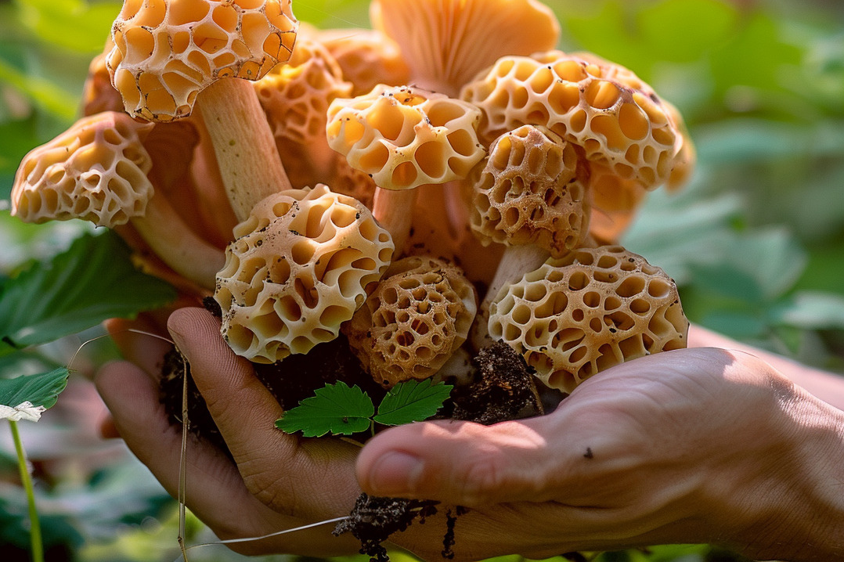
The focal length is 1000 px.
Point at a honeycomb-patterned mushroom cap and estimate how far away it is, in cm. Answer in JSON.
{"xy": [580, 112], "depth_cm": 28.5}
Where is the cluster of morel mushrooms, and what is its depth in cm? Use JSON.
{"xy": [373, 167], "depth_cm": 27.8}
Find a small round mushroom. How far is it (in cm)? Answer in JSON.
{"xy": [207, 55], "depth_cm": 26.5}
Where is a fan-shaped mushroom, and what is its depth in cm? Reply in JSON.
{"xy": [454, 18], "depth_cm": 32.3}
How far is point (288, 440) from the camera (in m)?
0.279
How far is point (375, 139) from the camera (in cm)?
27.4
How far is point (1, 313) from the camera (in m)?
0.328
